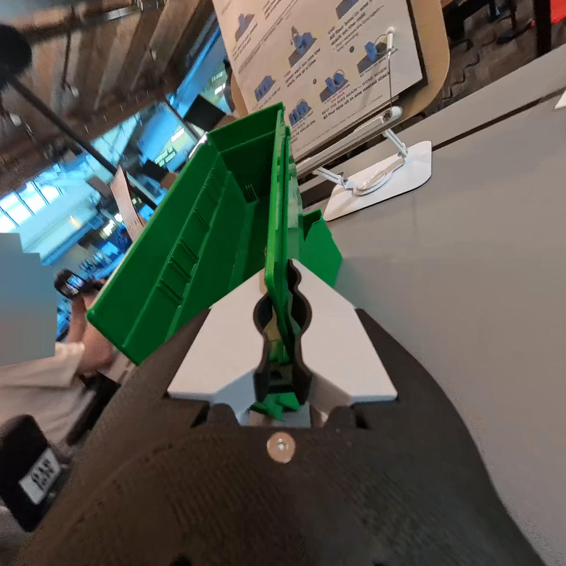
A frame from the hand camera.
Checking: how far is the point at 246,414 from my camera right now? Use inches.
~13.3 in.
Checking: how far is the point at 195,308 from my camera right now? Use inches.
~7.9 in.
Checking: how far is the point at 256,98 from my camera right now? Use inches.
~17.7 in.
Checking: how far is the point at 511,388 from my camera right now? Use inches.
~7.5 in.
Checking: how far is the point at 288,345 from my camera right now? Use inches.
~4.9 in.
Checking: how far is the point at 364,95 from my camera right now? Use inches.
~13.8 in.
